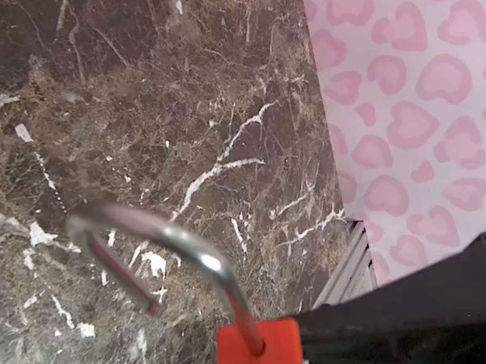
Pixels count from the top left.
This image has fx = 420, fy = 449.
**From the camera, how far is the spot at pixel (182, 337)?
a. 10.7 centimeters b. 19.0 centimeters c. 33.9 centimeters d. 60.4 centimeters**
c.

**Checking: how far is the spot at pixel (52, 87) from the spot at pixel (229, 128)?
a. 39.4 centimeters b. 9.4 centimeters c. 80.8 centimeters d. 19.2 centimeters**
d.

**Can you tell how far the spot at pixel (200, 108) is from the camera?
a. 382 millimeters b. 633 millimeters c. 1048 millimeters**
a.

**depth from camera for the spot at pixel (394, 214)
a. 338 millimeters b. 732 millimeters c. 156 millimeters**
b.

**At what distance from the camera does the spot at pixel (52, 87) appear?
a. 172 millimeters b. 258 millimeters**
b.

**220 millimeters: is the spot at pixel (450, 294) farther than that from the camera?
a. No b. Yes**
a.

